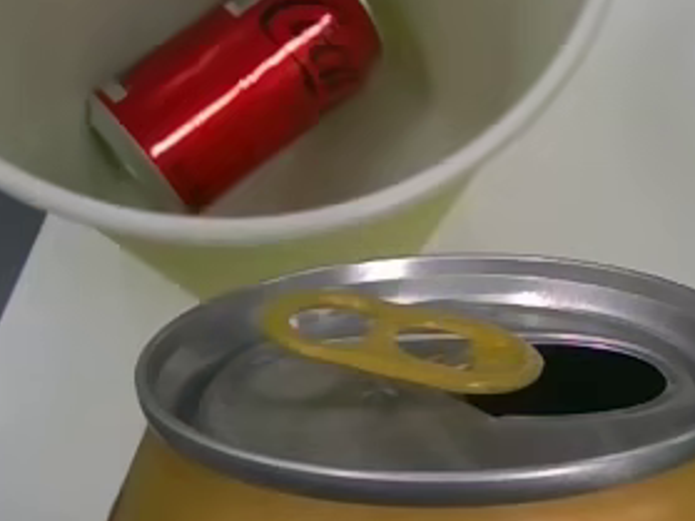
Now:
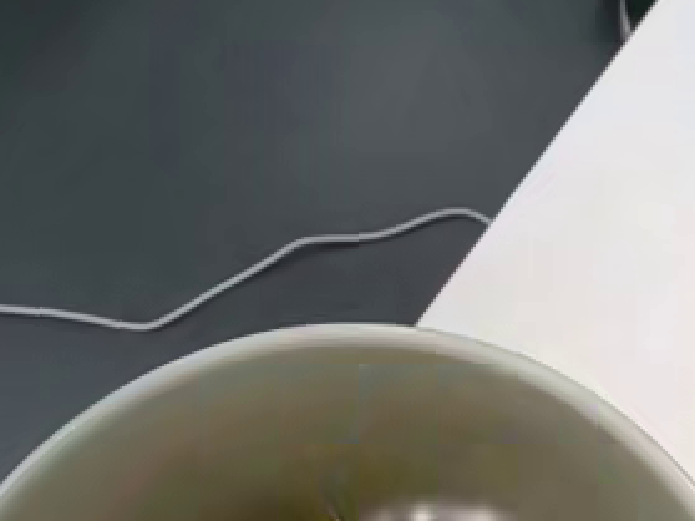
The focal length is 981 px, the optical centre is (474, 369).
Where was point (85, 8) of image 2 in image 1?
out of view
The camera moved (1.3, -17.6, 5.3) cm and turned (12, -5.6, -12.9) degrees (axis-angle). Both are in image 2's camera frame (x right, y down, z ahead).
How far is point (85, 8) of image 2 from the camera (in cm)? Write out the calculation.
Same point in image 1: out of view, so can't triangulate
Estimated depth ≈ 146.5 cm
